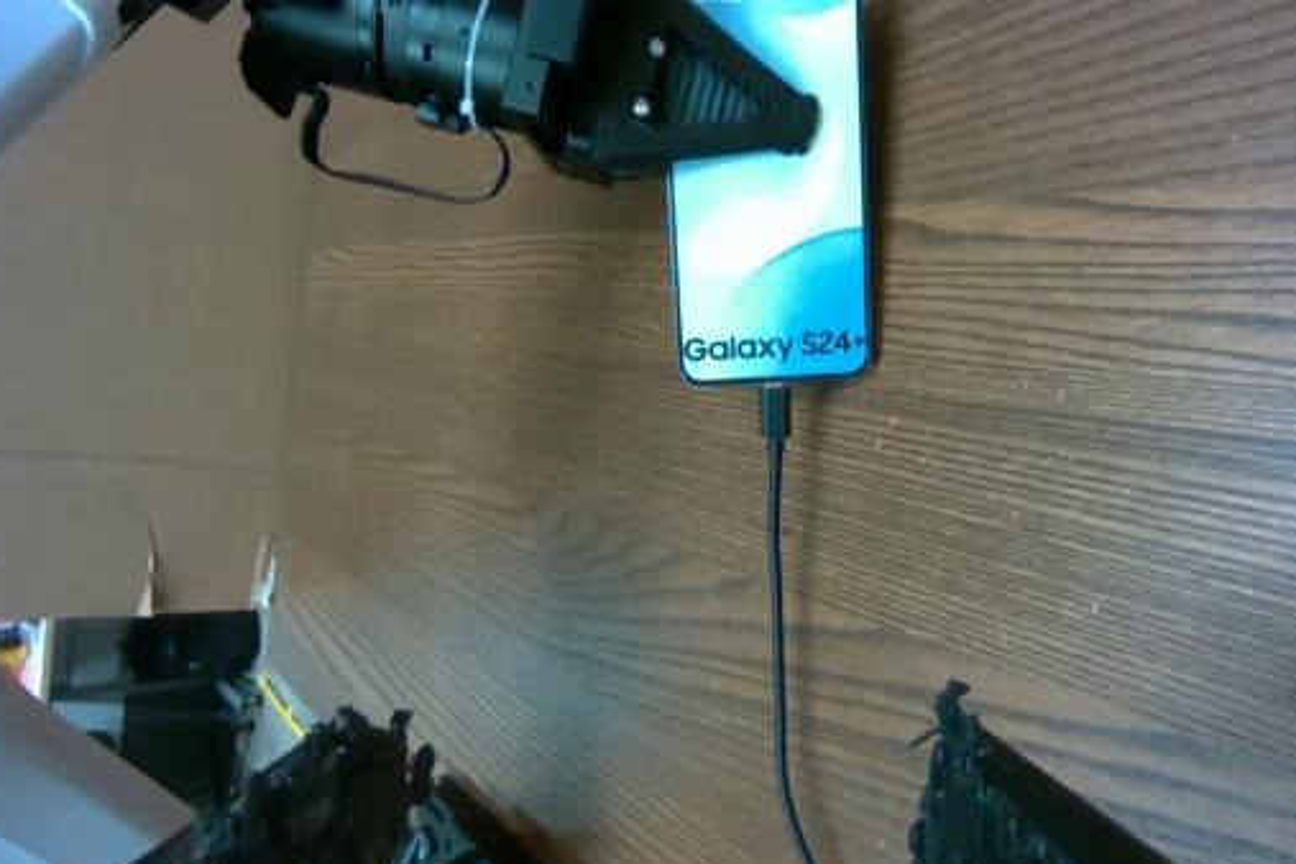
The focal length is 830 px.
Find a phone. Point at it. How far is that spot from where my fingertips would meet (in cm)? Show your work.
Where the fingertips would meet: pixel (670, 761), depth ≈ 9.5 cm
Phone: pixel (768, 208), depth ≈ 31.8 cm
Ahead = object depth - fingertip depth = 31.8 - 9.5 = 22.3 cm
Right of the fingertips ≈ 3.7 cm
Down from the fingertips ≈ -13.0 cm
Distance = √(ahead² + right² + down²) = √(22.3² + 3.7² + (-13.0)²) = 26.1 cm
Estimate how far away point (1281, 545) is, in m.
0.229
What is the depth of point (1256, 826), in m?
0.230
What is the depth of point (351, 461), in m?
0.724
